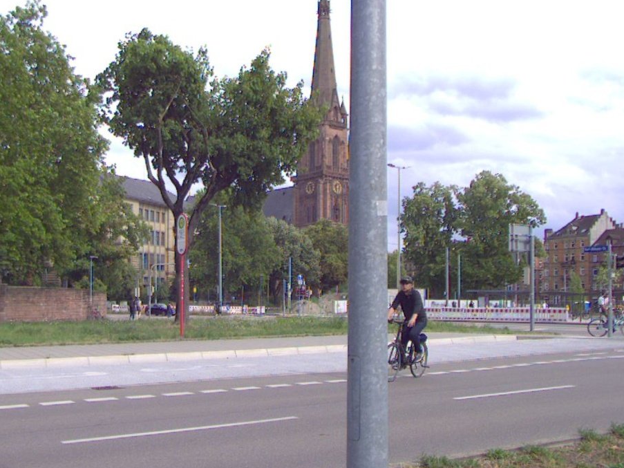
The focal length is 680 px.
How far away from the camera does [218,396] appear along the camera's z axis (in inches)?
391

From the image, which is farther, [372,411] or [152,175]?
[152,175]

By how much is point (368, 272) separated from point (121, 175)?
7018 cm

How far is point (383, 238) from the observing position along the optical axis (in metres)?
3.39

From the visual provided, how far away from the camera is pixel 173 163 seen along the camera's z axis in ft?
81.4

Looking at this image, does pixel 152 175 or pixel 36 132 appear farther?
pixel 36 132

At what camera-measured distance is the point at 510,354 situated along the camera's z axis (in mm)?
17322

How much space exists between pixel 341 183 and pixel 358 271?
0.43 meters

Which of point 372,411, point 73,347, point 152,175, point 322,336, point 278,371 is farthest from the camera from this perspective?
point 152,175

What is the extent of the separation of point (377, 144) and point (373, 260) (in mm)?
548

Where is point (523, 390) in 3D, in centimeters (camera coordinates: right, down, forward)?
(307, 225, 1065)

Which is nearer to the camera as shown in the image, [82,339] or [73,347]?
[73,347]

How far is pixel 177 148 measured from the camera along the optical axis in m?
25.7

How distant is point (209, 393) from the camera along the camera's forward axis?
10.2m

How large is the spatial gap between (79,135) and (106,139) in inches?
59.0

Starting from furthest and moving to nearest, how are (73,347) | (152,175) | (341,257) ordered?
(152,175) > (73,347) > (341,257)

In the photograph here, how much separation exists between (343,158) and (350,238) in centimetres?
39

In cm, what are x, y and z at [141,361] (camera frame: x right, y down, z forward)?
(-377, 271, 1465)

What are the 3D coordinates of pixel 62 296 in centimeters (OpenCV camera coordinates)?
(-1716, 406, 4489)

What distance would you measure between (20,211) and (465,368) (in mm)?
26269

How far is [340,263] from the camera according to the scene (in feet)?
11.1

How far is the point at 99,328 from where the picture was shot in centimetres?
1967

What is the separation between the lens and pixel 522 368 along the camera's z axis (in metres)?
14.3
